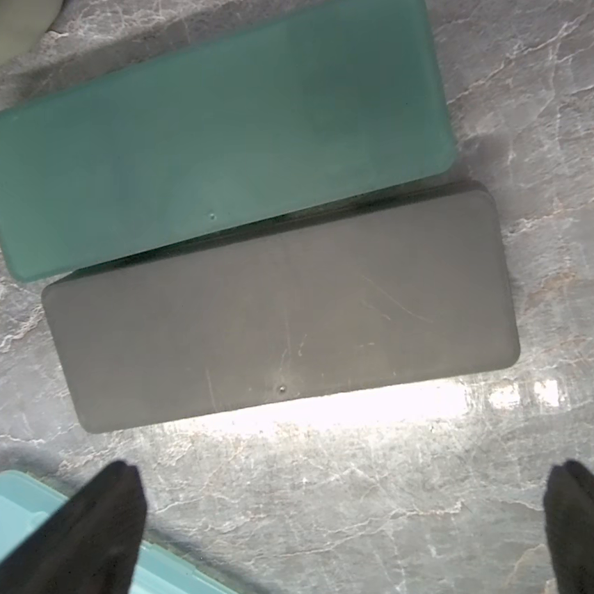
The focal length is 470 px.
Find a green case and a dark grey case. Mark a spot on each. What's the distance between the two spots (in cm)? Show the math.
Green case: pixel (291, 117), depth ≈ 17.3 cm
Dark grey case: pixel (369, 299), depth ≈ 18.0 cm
Offset in the image plane ≈ 7.0 cm
Depth offset = 18.0 − 17.3 = 0.7 cm
Straight-line distance = √(offset in the image plane² + depth offset²) = √(7.0² + 0.7²) = 7.0 cm
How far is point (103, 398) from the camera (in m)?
0.203
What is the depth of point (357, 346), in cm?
18.4
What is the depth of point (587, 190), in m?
0.189
